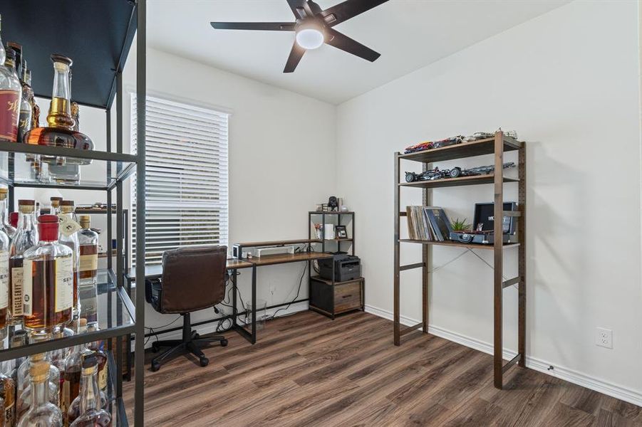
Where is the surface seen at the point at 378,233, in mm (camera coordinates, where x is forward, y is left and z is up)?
(3803, -702, -238)

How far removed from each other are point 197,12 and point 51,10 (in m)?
1.80

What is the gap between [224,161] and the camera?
135 inches

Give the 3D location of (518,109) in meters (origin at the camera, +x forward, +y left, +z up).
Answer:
(2.61, -1.64, 0.87)

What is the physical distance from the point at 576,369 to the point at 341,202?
2.87 metres

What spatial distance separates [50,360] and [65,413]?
0.58ft

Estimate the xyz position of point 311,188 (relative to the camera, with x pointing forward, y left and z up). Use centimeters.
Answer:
(415, 13, 34)

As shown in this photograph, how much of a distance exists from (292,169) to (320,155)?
509 millimetres

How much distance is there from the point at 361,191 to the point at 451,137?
4.78 ft

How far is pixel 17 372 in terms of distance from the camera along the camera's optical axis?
86 cm

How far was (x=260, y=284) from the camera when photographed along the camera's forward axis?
143 inches

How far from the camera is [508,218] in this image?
248 cm

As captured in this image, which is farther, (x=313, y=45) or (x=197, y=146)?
(x=197, y=146)

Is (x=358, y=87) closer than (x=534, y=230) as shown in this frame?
No

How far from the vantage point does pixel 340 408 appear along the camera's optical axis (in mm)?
2016

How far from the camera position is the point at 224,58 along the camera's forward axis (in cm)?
313

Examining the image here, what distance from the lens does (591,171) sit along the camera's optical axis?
7.32ft

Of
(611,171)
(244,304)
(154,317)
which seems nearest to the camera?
(611,171)

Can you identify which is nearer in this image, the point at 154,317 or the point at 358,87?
the point at 154,317

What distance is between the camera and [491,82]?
2.78 m

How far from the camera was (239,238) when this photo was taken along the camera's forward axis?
3498 mm

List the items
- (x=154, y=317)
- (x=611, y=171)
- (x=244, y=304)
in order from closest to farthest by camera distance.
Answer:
(x=611, y=171)
(x=154, y=317)
(x=244, y=304)

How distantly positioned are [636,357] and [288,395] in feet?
7.61
